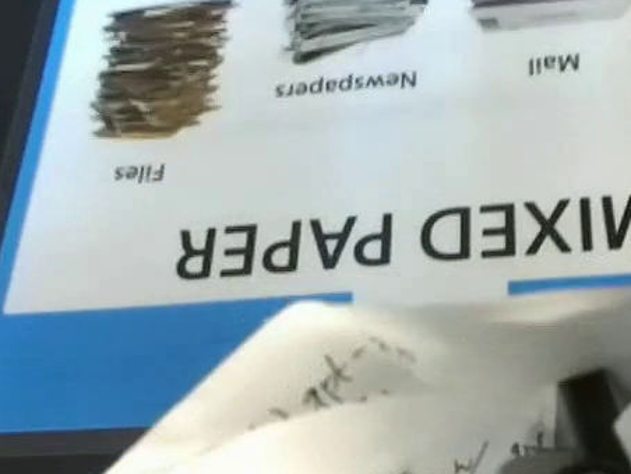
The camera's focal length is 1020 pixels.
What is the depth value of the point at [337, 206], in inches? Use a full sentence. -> The range from the camera to the point at [337, 206] is 12.3 inches.
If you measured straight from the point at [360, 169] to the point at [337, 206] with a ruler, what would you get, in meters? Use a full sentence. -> As the crow flies, the point at [360, 169] to the point at [337, 206] is 0.014 meters.
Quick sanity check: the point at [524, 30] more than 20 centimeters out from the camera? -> Yes.
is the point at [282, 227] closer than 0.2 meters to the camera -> No.
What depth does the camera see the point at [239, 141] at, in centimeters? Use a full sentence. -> Relative to the camera, the point at [239, 141] sits at a depth of 33.6 centimeters.
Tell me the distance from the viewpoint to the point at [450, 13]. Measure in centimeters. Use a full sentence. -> The depth of the point at [450, 13] is 33.9 centimeters.
